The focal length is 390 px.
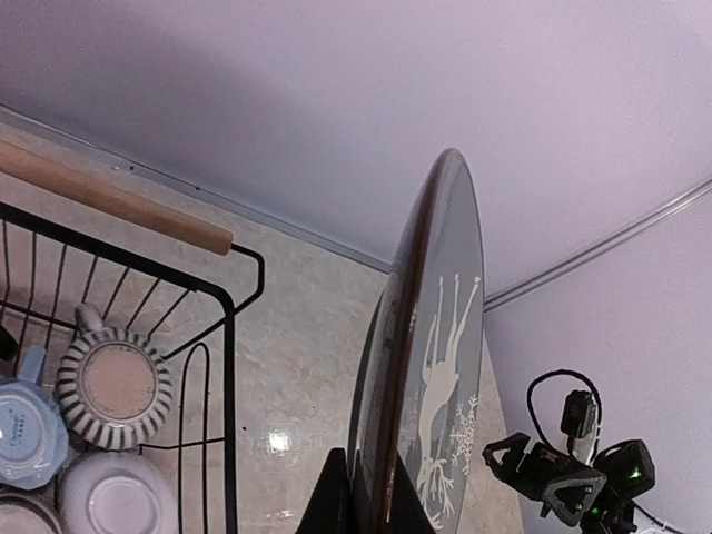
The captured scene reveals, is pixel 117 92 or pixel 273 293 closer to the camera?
pixel 117 92

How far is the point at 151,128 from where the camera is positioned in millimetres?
422

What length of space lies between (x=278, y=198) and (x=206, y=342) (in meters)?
0.246

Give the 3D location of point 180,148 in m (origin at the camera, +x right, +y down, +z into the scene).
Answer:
(-0.228, -0.155, 0.459)

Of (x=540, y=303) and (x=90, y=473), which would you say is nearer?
(x=90, y=473)

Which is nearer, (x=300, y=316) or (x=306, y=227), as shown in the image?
(x=300, y=316)

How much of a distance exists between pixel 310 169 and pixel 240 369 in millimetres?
281

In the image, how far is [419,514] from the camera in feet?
0.208

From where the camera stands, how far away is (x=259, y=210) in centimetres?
59.7

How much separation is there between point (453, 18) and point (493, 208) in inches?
14.88

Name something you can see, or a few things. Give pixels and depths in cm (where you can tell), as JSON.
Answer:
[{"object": "pot", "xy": [115, 386], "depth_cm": 24.4}, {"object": "deer plate", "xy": [418, 356]}]

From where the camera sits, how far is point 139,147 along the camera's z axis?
1.463ft

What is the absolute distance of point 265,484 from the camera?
1.289 feet

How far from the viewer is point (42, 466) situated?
0.162 metres

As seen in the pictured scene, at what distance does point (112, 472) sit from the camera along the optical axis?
0.236m

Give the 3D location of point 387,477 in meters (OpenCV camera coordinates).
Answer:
(0.006, 0.040, 0.069)

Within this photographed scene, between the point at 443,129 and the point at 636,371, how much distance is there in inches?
26.86

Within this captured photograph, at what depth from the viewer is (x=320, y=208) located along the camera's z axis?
609 mm
